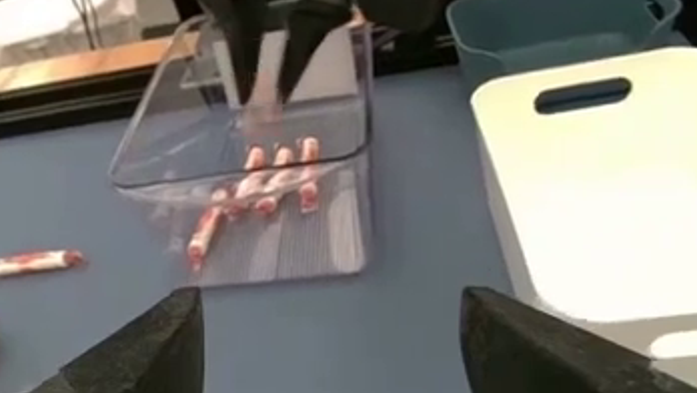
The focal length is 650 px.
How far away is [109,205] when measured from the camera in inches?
20.58

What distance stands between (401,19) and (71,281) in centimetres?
29.6

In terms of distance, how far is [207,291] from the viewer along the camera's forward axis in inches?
16.75

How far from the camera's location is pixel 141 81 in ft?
2.199

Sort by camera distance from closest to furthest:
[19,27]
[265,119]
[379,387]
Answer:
[379,387] < [265,119] < [19,27]

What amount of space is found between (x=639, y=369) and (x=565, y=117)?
368mm

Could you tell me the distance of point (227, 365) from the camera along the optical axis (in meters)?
0.375

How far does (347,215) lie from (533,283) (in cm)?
12.6

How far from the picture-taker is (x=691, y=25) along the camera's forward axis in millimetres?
546

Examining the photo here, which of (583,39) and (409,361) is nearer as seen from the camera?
(409,361)

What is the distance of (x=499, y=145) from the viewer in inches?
14.28

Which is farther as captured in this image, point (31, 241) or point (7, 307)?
point (31, 241)

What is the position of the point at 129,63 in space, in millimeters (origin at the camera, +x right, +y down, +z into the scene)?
(-250, -152, 719)

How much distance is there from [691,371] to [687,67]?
19.2 cm

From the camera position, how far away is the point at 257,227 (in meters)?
0.381

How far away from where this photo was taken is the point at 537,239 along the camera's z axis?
307 millimetres

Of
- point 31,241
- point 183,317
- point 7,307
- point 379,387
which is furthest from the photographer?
point 31,241

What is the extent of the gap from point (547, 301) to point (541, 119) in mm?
180

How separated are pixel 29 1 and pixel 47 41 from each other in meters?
0.331

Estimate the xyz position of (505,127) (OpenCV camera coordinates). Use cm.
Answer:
(9.8, -4.3, 42.7)

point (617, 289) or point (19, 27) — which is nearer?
point (617, 289)

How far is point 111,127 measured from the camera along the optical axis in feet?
2.052

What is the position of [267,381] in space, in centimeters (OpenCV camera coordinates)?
(-4.7, 10.5, 36.2)
